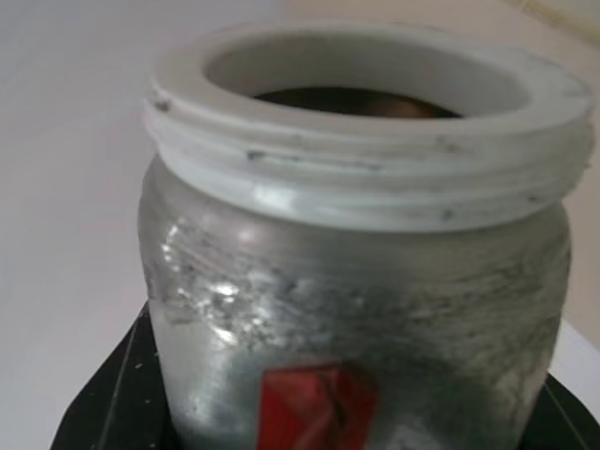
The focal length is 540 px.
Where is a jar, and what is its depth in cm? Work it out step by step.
Position in the image: (313, 342)
Opposite edges: (149, 293), (559, 319)
Size in the image = √((559 - 149)² + (319 - 293)²) = 411 px
Physical size ≈ 4.4 cm
Distance = focal length · physical size / size in the image = 540 · 4.4 / 411 = 5.8 cm
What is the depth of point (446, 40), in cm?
6.1
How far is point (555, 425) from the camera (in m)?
0.064
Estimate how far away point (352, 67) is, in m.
0.065
